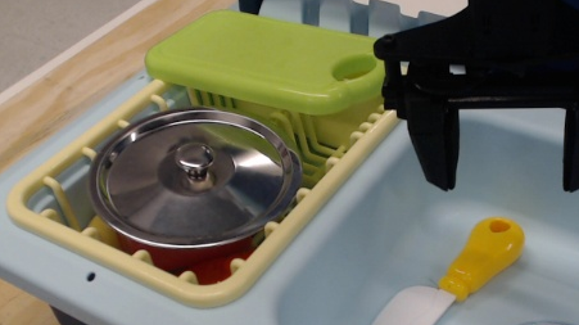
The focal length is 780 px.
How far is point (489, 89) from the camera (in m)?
0.295
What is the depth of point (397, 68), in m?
0.298
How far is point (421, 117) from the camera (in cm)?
29.9
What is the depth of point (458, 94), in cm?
29.9
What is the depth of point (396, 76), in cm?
30.0
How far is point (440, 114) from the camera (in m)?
0.296
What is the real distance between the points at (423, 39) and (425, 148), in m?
0.043
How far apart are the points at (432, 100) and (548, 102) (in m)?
0.045
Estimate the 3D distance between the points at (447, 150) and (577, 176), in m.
0.053
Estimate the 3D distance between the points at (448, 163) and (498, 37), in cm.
6.4
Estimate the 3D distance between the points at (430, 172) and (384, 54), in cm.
5.6
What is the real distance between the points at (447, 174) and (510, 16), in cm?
7.7
